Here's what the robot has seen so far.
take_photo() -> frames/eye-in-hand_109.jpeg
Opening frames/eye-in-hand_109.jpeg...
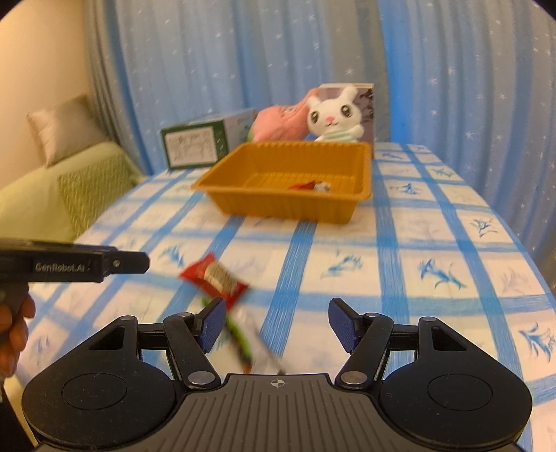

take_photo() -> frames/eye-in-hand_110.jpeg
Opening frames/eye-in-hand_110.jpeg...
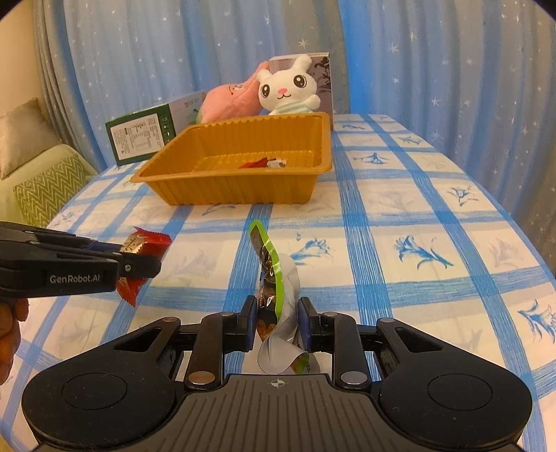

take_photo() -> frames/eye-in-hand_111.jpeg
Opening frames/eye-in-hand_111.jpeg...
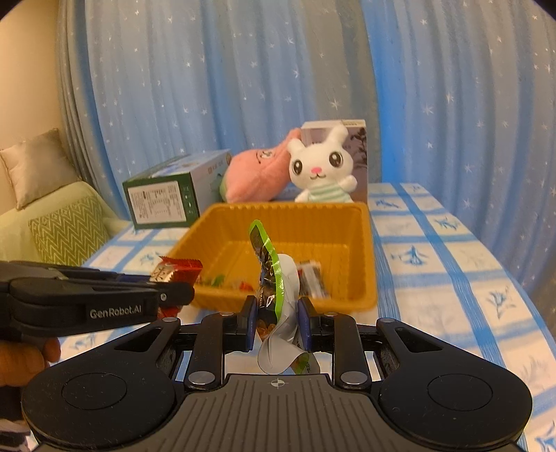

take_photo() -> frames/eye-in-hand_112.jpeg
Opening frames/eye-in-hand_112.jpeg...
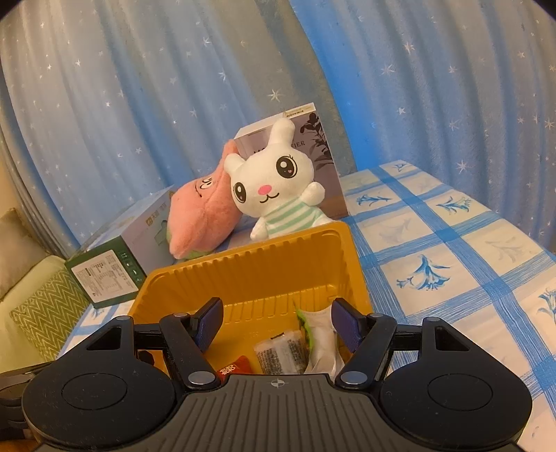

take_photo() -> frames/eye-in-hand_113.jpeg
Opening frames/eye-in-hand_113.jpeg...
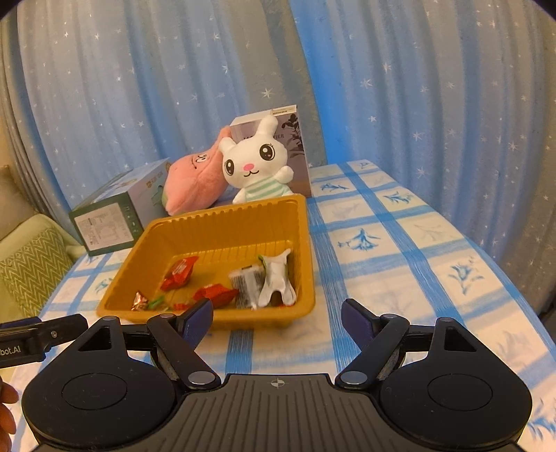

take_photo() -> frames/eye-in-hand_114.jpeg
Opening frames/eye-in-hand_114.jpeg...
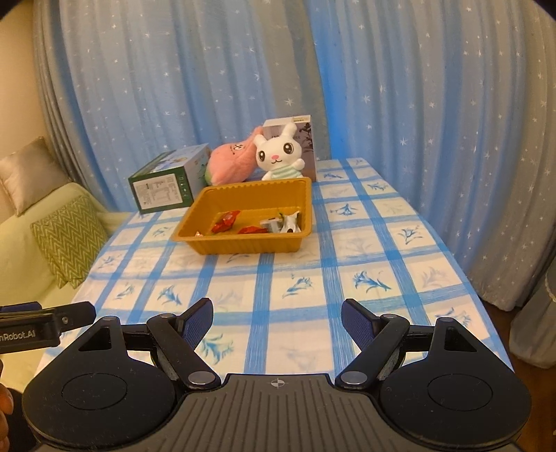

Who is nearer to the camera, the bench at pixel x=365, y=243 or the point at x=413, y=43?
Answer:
The bench at pixel x=365, y=243.
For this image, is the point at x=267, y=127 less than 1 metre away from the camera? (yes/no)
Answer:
Yes.
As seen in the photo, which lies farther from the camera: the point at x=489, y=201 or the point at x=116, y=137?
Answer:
The point at x=116, y=137.
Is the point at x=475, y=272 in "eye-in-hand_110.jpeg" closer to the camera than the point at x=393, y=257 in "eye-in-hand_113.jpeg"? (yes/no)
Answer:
Yes.
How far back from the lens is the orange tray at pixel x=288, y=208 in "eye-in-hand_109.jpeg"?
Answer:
0.378 metres.
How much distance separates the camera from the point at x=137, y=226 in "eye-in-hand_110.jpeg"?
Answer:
0.340 metres.
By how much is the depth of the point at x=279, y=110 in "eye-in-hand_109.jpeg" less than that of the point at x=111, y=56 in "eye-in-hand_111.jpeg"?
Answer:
0.163 metres.
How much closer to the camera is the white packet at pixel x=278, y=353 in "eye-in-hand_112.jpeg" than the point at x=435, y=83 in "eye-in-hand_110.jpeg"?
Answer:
0.326 metres.
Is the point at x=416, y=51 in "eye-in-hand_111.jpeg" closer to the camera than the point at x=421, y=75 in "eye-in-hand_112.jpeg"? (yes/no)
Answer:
No.
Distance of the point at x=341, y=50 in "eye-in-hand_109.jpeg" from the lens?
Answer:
0.604 metres.
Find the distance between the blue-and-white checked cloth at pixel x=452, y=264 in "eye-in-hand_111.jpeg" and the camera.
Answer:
0.338 metres.
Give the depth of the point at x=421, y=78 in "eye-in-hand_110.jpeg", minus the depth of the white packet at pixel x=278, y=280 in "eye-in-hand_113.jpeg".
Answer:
0.247 metres.
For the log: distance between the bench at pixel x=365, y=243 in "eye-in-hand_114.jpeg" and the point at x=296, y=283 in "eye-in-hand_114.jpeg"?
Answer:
0.162 metres.
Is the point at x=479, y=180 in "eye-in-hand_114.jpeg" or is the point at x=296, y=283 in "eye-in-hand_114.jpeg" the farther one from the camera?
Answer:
The point at x=479, y=180 in "eye-in-hand_114.jpeg".
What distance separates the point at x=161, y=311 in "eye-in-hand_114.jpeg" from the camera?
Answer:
0.419 metres.
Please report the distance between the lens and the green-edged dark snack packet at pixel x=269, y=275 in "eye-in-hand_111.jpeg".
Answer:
0.145 metres.
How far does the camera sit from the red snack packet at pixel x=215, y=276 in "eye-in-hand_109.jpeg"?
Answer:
0.261 metres.
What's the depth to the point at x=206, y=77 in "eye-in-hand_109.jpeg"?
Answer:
0.879 metres.
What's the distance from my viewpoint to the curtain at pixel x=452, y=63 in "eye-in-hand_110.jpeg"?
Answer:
0.480 metres.
